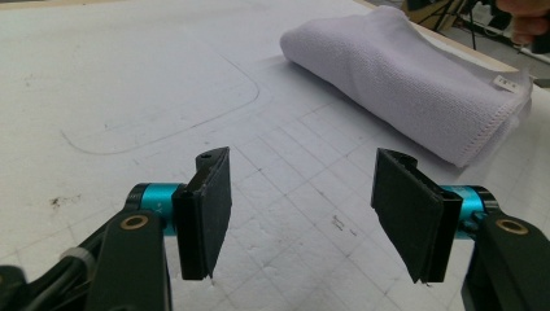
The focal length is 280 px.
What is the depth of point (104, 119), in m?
0.185
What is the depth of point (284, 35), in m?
0.264
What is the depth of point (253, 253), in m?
0.139
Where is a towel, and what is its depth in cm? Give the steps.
Pixel: (402, 84)
Endpoints: (297, 28), (513, 127)
Span in the image = √((513 - 297)² + (127 - 28)²) = 238 px
Real span ≈ 18.0 cm
Distance = focal length × real span / span in the image = 280 × 18.0 / 238 = 21.2 cm
